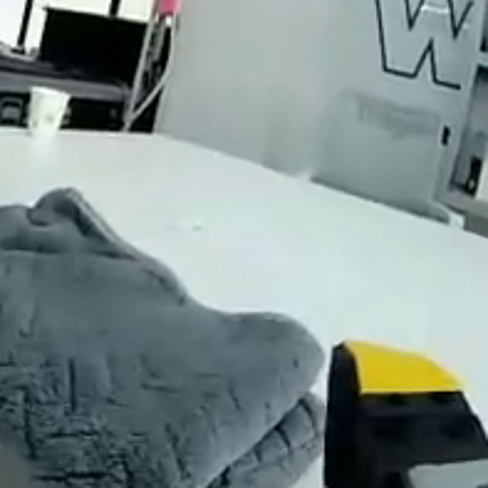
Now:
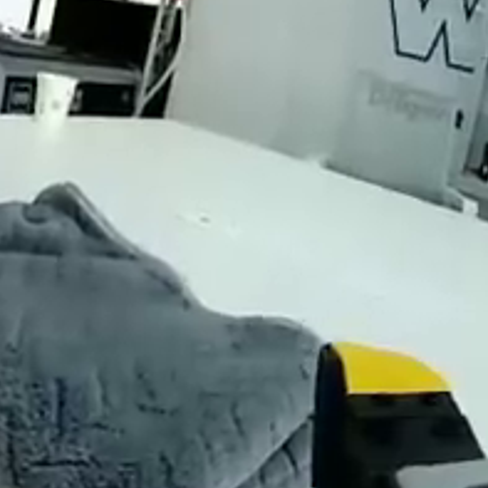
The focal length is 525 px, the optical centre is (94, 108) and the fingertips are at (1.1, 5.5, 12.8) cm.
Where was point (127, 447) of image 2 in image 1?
[135, 419]
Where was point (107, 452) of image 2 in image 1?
[118, 423]
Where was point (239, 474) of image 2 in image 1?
[238, 447]
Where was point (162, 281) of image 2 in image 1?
[160, 279]
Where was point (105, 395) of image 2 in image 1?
[113, 375]
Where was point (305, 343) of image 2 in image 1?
[296, 336]
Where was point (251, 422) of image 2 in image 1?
[247, 401]
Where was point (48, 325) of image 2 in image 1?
[56, 315]
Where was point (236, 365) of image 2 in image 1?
[232, 353]
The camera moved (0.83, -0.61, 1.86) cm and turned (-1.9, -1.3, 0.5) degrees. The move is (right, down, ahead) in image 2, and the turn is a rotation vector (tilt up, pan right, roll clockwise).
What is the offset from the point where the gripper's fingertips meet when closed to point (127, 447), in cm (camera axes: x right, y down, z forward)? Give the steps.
In image 1: (135, 419)
Lens distortion: too large to triangulate
Depth ≈ 13.9 cm
Right of the camera ≈ 1.0 cm
Down from the camera ≈ 10.6 cm
Offset = (right, down, depth) - fingertips = (1.0, 10.6, 13.9) - (1.1, 5.5, 12.8) = (-0.1, 5.1, 1.1) cm
Between the fingers? no
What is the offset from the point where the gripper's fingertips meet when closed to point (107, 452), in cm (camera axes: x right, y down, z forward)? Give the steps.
In image 1: (118, 423)
Lens distortion: too large to triangulate
Depth ≈ 13.7 cm
Right of the camera ≈ 0.4 cm
Down from the camera ≈ 10.6 cm
Offset = (right, down, depth) - fingertips = (0.4, 10.6, 13.7) - (1.1, 5.5, 12.8) = (-0.7, 5.1, 0.9) cm
Between the fingers? no
